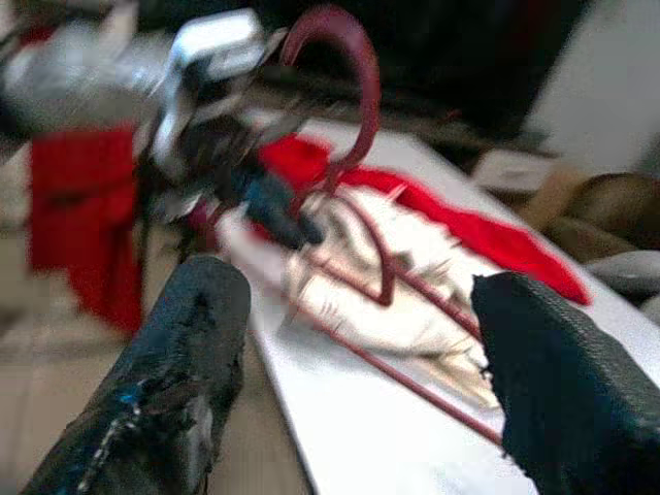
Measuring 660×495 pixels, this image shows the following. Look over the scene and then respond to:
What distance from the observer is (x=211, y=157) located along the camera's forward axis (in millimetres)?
294

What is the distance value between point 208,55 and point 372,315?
25.4 cm

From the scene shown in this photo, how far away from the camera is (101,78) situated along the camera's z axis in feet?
0.959

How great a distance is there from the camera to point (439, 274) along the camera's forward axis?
0.492m

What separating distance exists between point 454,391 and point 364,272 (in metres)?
0.145

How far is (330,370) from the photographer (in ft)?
1.200

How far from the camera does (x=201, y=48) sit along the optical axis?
0.233 meters

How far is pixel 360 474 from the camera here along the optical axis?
302 mm

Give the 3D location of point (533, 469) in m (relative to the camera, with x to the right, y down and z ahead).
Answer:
(0.036, 0.040, 0.074)

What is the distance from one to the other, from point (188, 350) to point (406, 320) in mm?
353

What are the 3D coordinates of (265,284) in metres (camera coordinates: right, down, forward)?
(-0.065, 0.040, 0.420)

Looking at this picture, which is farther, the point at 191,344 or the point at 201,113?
the point at 201,113

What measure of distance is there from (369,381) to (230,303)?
31.3 centimetres

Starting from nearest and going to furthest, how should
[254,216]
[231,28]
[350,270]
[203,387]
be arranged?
1. [203,387]
2. [231,28]
3. [254,216]
4. [350,270]

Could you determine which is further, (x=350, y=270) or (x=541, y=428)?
(x=350, y=270)

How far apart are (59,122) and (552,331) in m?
0.352

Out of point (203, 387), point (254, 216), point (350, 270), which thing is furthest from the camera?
point (350, 270)

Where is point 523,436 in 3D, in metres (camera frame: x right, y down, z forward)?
(0.036, 0.036, 0.078)

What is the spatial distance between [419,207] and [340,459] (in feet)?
1.278

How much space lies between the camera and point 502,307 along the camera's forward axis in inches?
3.47

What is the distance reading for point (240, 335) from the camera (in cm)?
8.7

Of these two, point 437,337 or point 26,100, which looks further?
point 437,337

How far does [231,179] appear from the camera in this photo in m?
0.307
